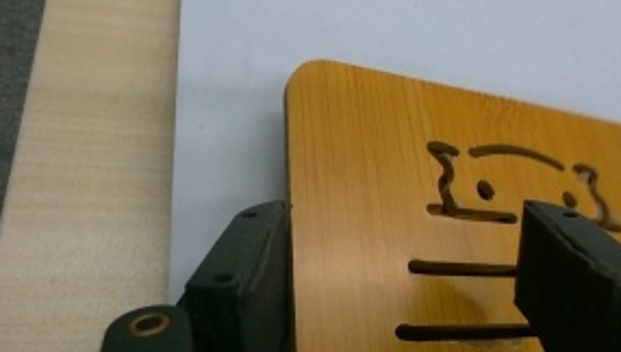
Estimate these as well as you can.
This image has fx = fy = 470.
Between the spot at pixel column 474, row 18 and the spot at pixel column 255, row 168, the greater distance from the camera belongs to the spot at pixel column 474, row 18.
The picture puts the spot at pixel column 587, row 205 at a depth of 13cm.
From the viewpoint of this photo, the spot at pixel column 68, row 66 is 16cm away.
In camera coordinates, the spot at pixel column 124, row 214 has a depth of 14cm.
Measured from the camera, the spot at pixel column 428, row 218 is 11cm away.
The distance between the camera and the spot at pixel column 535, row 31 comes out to 20cm.
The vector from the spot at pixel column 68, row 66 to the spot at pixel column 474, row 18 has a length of 15cm.
